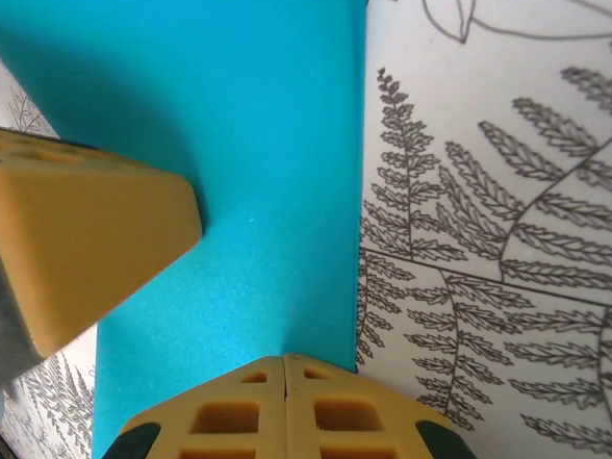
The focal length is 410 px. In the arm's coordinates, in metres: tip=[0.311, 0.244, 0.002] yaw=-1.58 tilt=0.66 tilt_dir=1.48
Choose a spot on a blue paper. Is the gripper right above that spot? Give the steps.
Blue paper: at (219, 80)
Where the gripper would land: (288, 375)
Error right in the picture ≈ -0.017 m
Error up in the picture ≈ 0.063 m
Picture right, in the arm's axes = (cos(yaw), sin(yaw)) = (cos(-1.58), sin(-1.58)) = (-0.009, -1.000)
Picture up, in the arm's axes = (-sin(yaw), cos(yaw)) = (1.000, -0.009)
Move = error right × picture right + error up × picture up = -0.017 × (-0.009, -1.000) + 0.063 × (1.000, -0.009) = (0.063, 0.016) m
Target = tip + move = (0.311, 0.244) + (0.063, 0.016) = (0.374, 0.260) m
Length of the move = √(0.063² + 0.016²) = 0.065 m
Lined up (within 0.02 m)? 0.065 ≥ 0.02, so no
